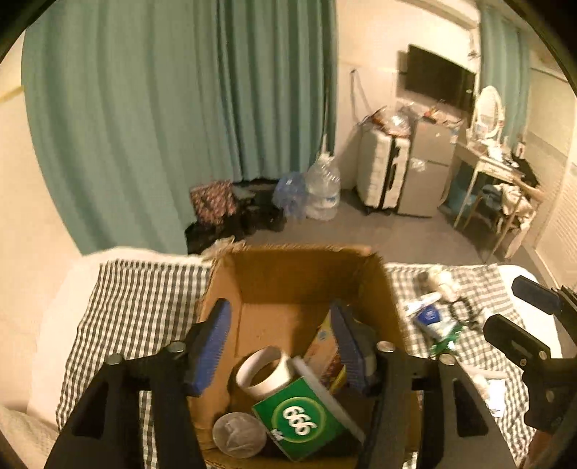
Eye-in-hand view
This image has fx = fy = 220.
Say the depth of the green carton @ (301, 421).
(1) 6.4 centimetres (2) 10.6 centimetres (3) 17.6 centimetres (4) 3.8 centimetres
(3)
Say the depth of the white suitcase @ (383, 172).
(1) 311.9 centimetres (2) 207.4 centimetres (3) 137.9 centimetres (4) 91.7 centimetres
(3)
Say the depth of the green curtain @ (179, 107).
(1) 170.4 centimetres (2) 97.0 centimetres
(2)
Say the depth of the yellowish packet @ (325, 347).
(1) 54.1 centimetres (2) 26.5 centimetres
(2)
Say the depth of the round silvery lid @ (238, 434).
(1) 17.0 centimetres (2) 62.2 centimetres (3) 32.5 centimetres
(1)
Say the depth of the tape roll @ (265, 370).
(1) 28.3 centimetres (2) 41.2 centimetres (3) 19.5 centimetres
(1)
